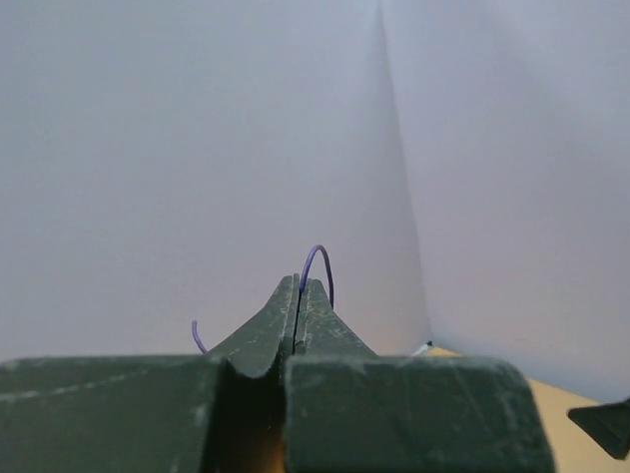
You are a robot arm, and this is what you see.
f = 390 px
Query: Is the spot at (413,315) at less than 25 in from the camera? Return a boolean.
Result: false
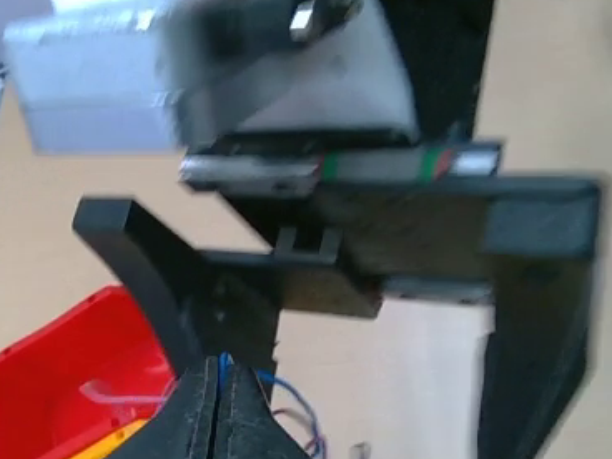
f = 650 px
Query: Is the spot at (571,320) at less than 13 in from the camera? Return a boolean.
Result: true
